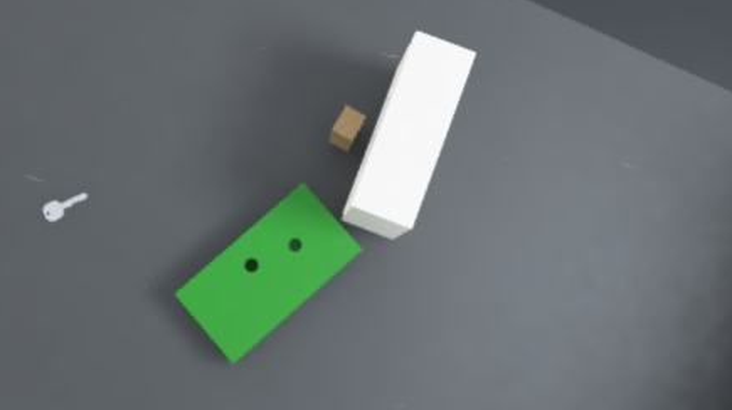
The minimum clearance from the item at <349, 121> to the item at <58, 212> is 26.8cm.
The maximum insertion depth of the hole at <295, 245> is 1.3cm.
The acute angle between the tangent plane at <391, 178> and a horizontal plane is 0 degrees.
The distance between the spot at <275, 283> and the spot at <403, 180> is 20.0cm.
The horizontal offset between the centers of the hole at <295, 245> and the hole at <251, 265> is 5.0cm.
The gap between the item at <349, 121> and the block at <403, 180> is 1.4cm.
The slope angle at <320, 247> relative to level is 0 degrees.
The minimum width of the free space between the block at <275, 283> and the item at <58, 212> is 14.4cm.
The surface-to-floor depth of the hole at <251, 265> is 2.2cm.
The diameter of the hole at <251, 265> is 1.5cm.
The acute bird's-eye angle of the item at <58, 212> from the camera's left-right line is 27 degrees.
